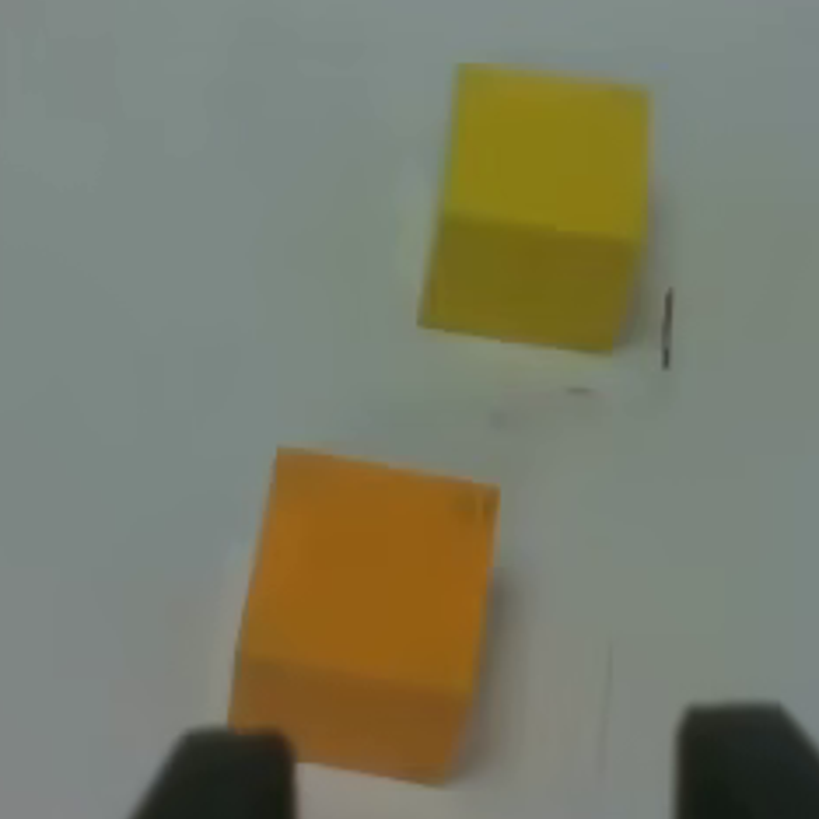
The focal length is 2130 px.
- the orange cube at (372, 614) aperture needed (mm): 41
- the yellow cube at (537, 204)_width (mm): 41
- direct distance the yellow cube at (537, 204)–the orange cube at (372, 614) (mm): 96
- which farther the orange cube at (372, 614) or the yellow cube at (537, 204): yellow cube
